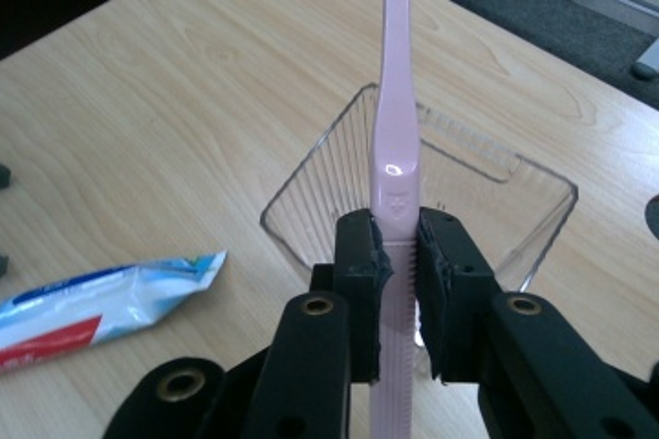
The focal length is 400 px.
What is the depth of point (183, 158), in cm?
32.6
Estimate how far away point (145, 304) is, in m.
0.243
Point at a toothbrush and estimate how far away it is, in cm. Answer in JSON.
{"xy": [394, 167], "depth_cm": 9.1}
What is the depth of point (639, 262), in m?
0.270
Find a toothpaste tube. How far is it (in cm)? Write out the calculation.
Location: (90, 308)
Edge pixels: (86, 275), (106, 340)
Size in the image = √((106 − 86)² + (340 − 275)²) = 68 px
Real size ≈ 4.3 cm
Depth = focal length × real size / size in the image = 400 × 4.3 / 68 = 25.3 cm
